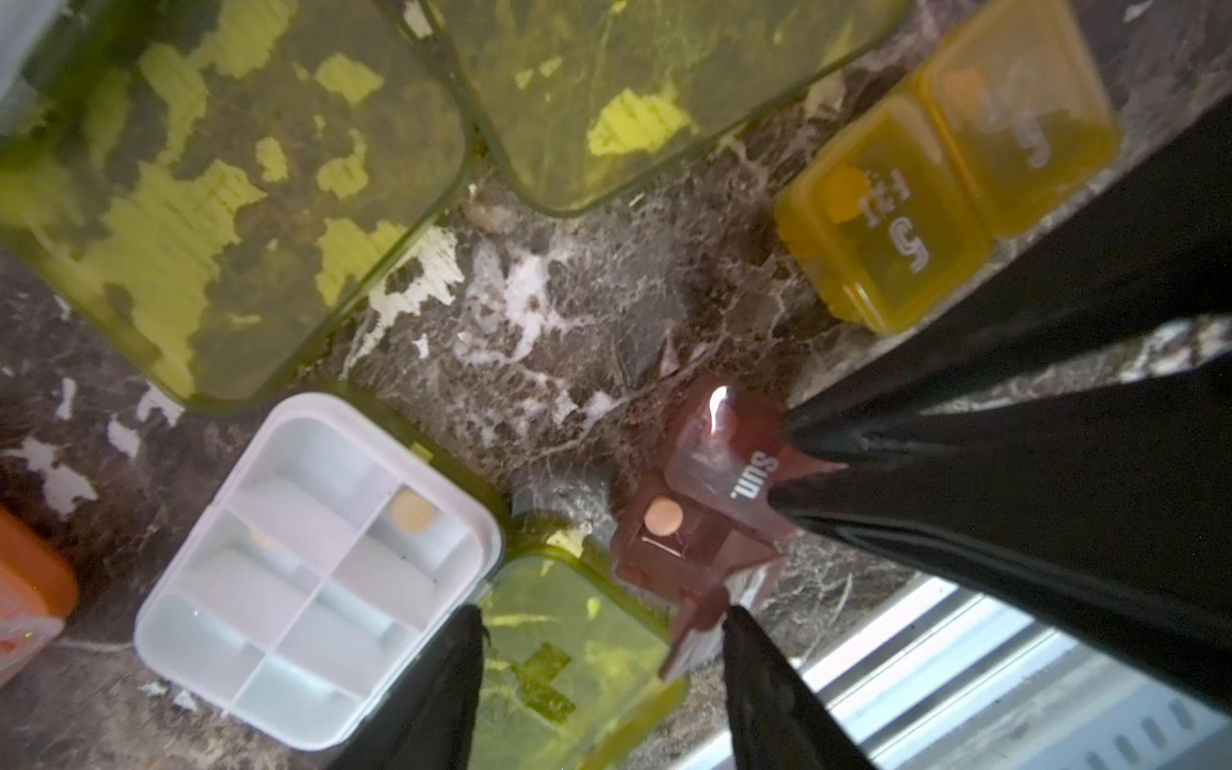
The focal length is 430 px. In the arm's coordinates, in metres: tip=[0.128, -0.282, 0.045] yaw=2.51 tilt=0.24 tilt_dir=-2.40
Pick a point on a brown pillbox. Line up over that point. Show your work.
Brown pillbox: at (666, 532)
Going straight down, the gripper lands at: (595, 529)
Gap right in the picture: about 0.018 m
Gap up in the picture: about 0.012 m
Picture right, in the arm's axes = (cos(yaw), sin(yaw)) = (cos(2.51), sin(2.51)) = (-0.807, 0.590)
Picture up, in the arm's axes = (-sin(yaw), cos(yaw)) = (-0.590, -0.807)
Move = gap right * picture right + gap up * picture up = 0.018 * (-0.807, 0.590) + 0.012 * (-0.590, -0.807) = (-0.022, 0.001) m
Goal = tip + move = (0.128, -0.282) + (-0.022, 0.001) = (0.106, -0.281) m
Length of the move = sqrt((-0.022)^2 + 0.001^2) = 0.022 m
Lined up before moving (within 0.02 m)? 0.022 >= 0.02, so no
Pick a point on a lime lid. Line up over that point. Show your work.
Lime lid: at (573, 673)
Going straight down, the gripper lands at: (595, 529)
Gap right in the picture: about -0.007 m
Gap up in the picture: about -0.050 m
Picture right, in the arm's axes = (cos(yaw), sin(yaw)) = (cos(2.51), sin(2.51)) = (-0.807, 0.590)
Picture up, in the arm's axes = (-sin(yaw), cos(yaw)) = (-0.590, -0.807)
Move = gap right * picture right + gap up * picture up = -0.007 * (-0.807, 0.590) + (-0.050) * (-0.590, -0.807) = (0.035, 0.036) m
Goal = tip + move = (0.128, -0.282) + (0.035, 0.036) = (0.163, -0.246) m
Length of the move = sqrt(0.035^2 + 0.036^2) = 0.050 m
Lined up before moving (within 0.02 m)? 0.050 >= 0.02, so no
